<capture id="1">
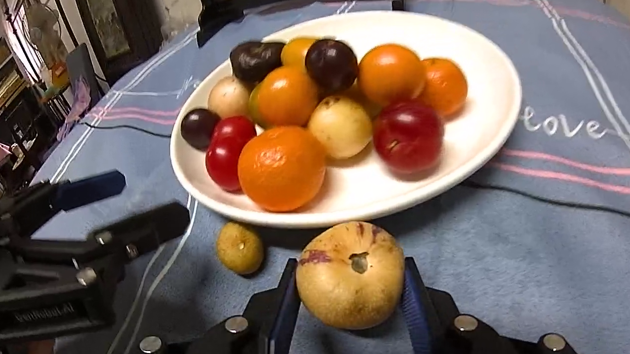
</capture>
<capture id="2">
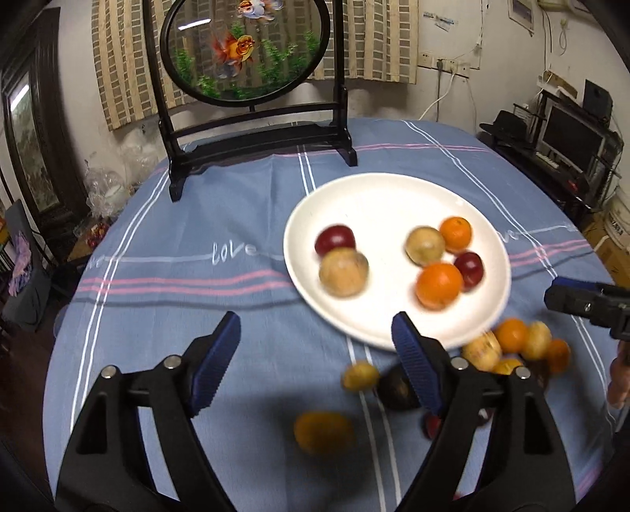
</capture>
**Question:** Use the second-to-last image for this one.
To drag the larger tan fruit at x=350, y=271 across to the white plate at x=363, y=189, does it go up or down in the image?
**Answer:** up

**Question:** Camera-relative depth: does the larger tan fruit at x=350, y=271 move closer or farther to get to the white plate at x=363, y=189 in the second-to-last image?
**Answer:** farther

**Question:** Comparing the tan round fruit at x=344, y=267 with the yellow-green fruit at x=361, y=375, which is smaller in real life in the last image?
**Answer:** the yellow-green fruit

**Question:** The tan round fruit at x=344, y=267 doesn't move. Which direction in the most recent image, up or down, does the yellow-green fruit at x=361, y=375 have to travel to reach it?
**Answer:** up

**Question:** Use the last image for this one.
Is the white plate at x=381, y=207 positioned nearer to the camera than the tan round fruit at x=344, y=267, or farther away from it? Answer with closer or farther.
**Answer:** farther

